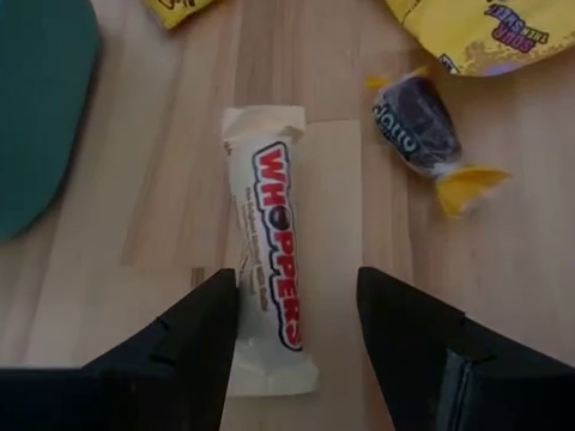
What depth does the camera see point (283, 73) at? No need to be exact.

6 inches

i need the depth for the small dark wrapped sweet at (416, 126)
No need to be exact.

4 inches

Compute the depth of the yellow packet at (507, 30) in camera coordinates. No need to be exact.

5 inches

Please report the distance between the lens and point (103, 343). No need to be exact.

5 inches

How far off is point (106, 344) from whoever took this picture? No need to be exact.

5 inches

Compute the depth of point (524, 135) in camera coordinates. No need to be exact.

5 inches

